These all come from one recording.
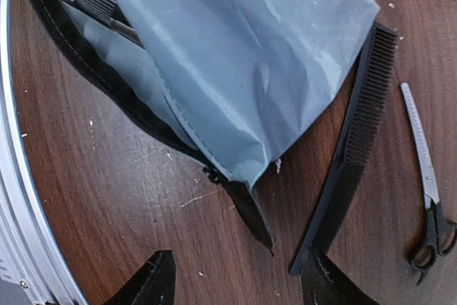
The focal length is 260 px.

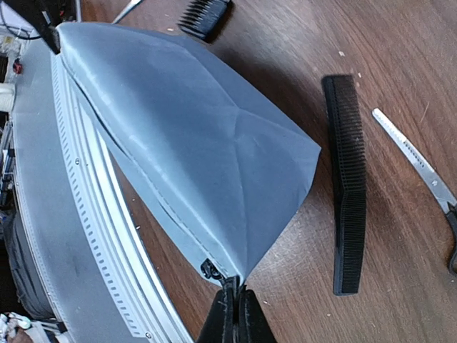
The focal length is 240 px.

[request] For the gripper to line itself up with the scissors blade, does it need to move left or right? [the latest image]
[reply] right
